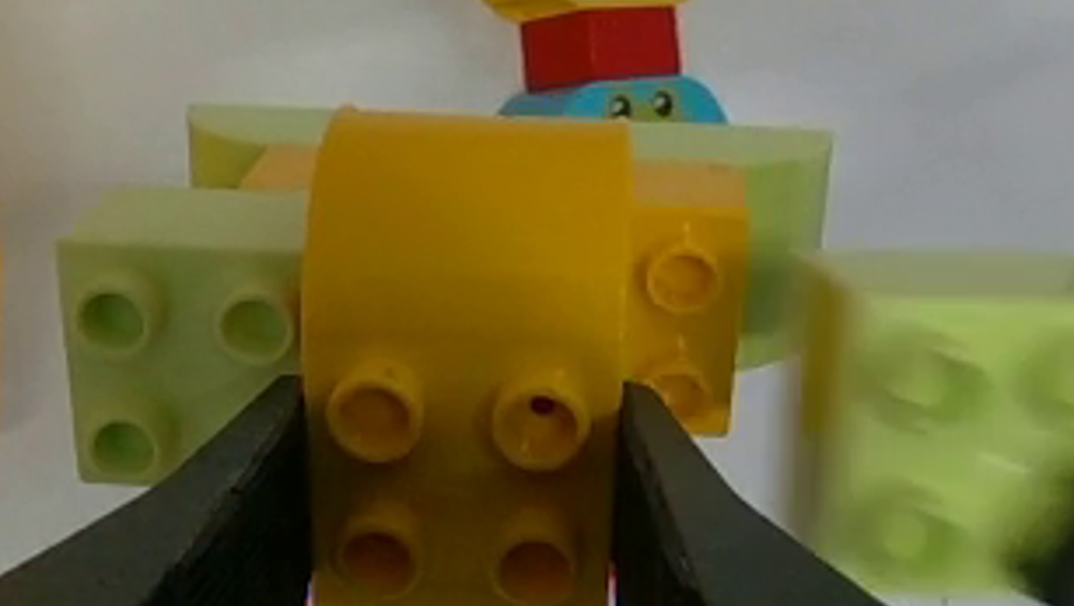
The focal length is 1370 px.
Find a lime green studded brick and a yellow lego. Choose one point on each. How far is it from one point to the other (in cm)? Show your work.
Lime green studded brick: at (977, 383), depth ~ 13.0 cm
Yellow lego: at (463, 236), depth ~ 13.1 cm
Difference in the image plane ~ 5.1 cm
Depth difference = 13.1 - 13.0 = 0.1 cm
Straight-line distance = sqrt(difference in the image plane**2 + depth difference**2) = sqrt(5.1**2 + 0.1**2) = 5.1 cm
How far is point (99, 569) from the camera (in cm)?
9.3
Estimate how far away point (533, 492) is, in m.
0.138
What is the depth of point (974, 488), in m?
0.131
